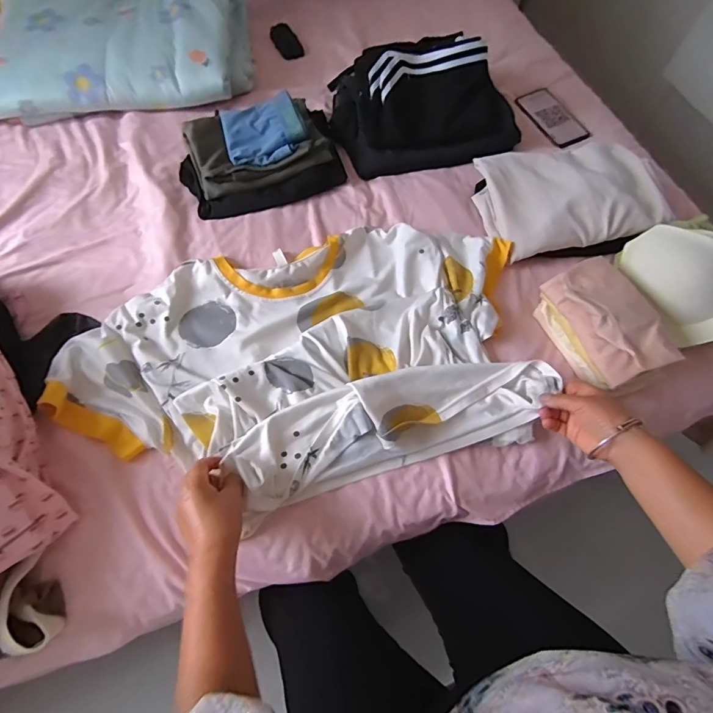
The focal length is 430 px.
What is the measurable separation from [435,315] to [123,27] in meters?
0.85

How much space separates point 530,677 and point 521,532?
52.2 centimetres

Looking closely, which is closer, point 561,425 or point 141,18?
point 561,425

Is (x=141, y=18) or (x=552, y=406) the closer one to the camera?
(x=552, y=406)

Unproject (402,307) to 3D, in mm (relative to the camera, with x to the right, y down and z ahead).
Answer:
(73, -77, 679)

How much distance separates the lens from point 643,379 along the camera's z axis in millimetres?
609

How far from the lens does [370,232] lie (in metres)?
0.74

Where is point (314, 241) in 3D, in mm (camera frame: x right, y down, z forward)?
(-72, -199, 741)

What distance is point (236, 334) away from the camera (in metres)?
0.64

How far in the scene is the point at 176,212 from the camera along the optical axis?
740mm

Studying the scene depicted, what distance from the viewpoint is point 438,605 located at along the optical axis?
1.935 ft

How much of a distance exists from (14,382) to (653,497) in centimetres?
78.6

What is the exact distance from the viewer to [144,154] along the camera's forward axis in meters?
0.79

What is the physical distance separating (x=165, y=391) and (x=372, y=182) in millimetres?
529

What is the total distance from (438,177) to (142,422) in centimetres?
65.7

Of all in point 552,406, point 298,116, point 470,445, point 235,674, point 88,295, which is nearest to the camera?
point 235,674

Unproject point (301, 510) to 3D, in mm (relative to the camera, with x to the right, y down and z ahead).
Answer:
(-71, 198, 551)

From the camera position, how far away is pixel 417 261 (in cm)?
70.4

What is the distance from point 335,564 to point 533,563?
0.47m

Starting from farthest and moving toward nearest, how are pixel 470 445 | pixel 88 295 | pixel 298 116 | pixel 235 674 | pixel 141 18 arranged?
pixel 141 18, pixel 298 116, pixel 88 295, pixel 470 445, pixel 235 674

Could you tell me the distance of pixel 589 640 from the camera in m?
0.53

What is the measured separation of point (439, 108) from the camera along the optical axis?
796 mm
